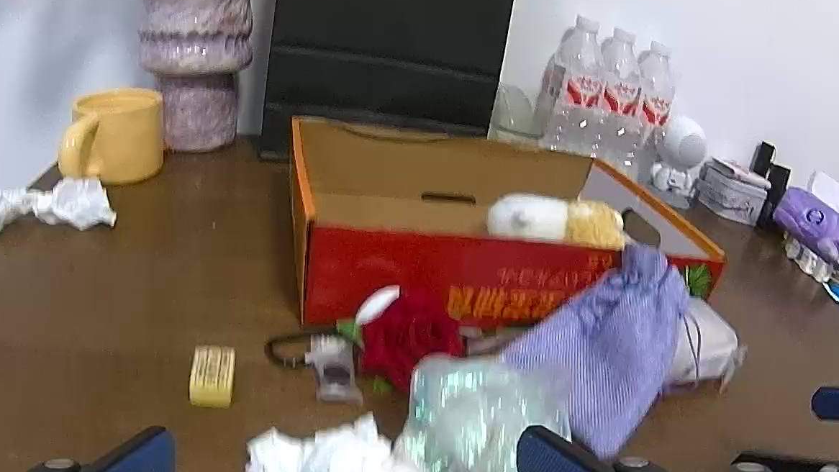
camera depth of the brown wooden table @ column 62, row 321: 30.8 centimetres.
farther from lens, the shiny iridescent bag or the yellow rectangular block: The yellow rectangular block.
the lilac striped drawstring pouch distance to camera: 29.8 centimetres.
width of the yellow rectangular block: 2.3 centimetres.
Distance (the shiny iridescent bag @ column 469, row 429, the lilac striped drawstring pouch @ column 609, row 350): 14.3 centimetres.
